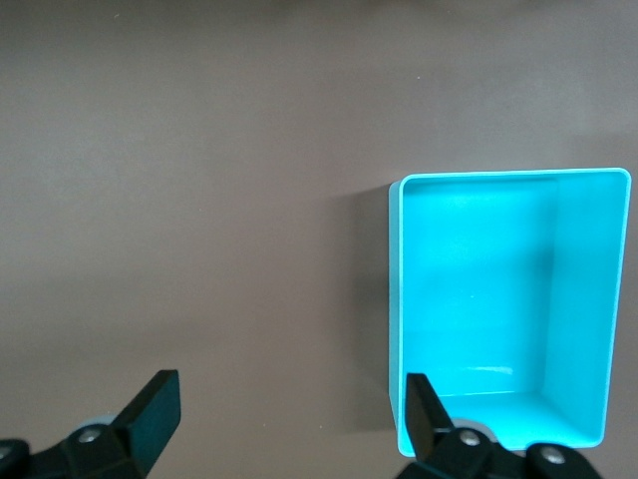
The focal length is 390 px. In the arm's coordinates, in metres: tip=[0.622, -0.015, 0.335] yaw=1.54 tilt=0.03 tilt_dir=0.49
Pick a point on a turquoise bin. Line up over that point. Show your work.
Turquoise bin: pixel (398, 299)
Spot straight below the gripper: (306, 250)
Offset right in the image ≈ 0.102 m
Offset up in the image ≈ -0.046 m
Image right, in the arm's axes = (cos(yaw), sin(yaw)) = (cos(1.54), sin(1.54)) = (0.031, 1.000)
Image up, in the arm's axes = (-sin(yaw), cos(yaw)) = (-1.000, 0.031)
Move = offset right · image right + offset up · image up = 0.102 · (0.031, 1.000) + (-0.046) · (-1.000, 0.031) = (0.049, 0.101) m
Goal = tip + move = (0.622, -0.015) + (0.049, 0.101) = (0.671, 0.086) m
Length of the move = √(0.049² + 0.101²) = 0.112 m
Lined up already (within 0.02 m)? 0.112 ≥ 0.02, so no
